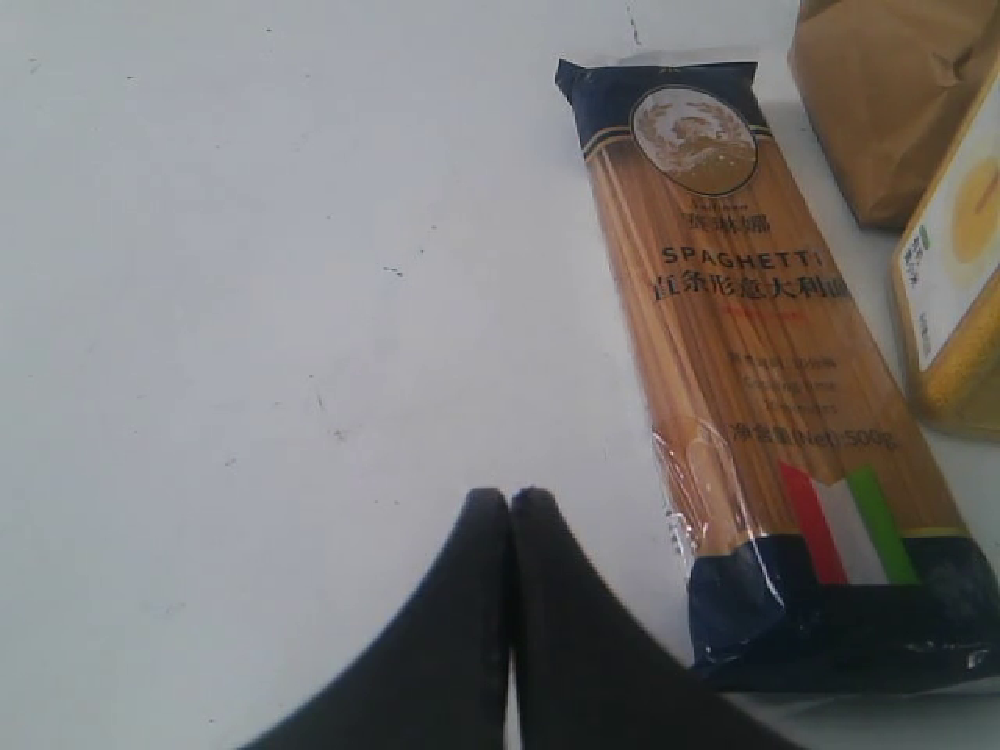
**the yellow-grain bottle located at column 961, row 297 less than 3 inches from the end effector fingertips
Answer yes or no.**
No.

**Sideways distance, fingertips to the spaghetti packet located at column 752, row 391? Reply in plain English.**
About 2.6 inches to the right.

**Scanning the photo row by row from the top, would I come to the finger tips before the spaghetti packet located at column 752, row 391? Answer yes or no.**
No.

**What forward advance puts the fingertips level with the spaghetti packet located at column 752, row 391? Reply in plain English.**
I'd say 3.4 inches.

